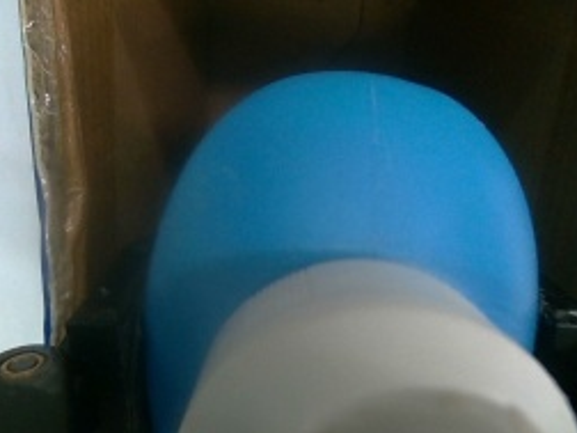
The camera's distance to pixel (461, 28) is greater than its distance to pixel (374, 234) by 98 millimetres.
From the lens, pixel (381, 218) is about 72 millimetres away.
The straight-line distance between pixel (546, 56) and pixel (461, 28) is 65 millimetres.
